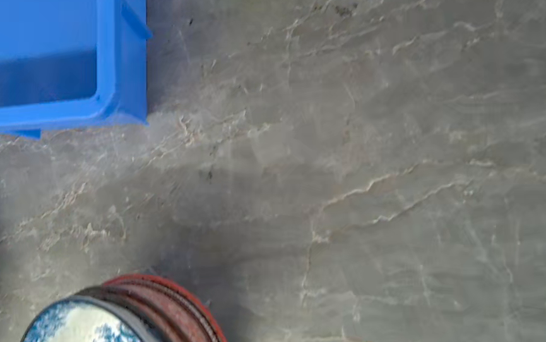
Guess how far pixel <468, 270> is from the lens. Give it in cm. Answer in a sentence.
Relative to the camera, pixel <468, 270> sits at a depth of 31 cm.
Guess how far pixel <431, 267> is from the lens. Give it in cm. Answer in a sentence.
Relative to the camera, pixel <431, 267> sits at a depth of 31 cm.
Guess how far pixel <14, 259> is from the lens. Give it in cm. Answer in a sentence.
Relative to the camera, pixel <14, 259> sits at a depth of 33 cm.
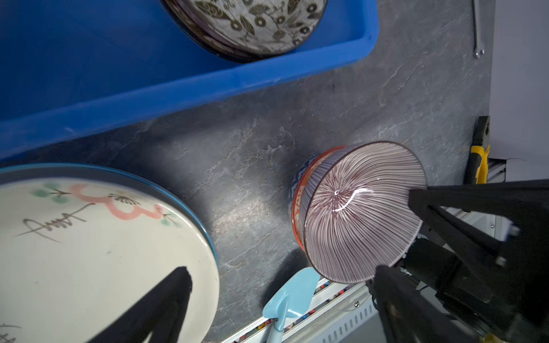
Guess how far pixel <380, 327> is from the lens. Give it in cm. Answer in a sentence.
Relative to the camera, pixel <380, 327> sits at a depth of 36 cm.
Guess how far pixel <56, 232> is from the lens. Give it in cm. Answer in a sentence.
Relative to the camera, pixel <56, 232> sits at a depth of 14 cm.
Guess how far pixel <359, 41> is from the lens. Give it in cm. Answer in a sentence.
Relative to the camera, pixel <359, 41> sits at a depth of 13 cm.
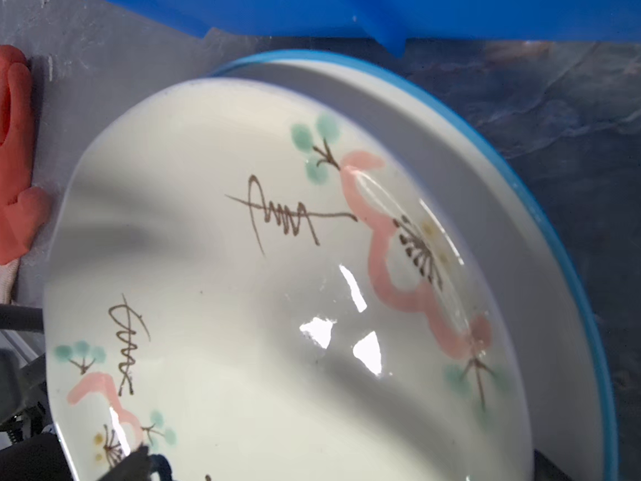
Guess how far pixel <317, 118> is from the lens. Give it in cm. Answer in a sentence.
Relative to the camera, pixel <317, 118> sits at a depth of 10 cm.
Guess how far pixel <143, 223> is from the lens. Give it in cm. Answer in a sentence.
Relative to the camera, pixel <143, 223> sits at a depth of 15 cm.
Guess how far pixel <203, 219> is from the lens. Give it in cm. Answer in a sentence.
Relative to the camera, pixel <203, 219> sits at a depth of 14 cm.
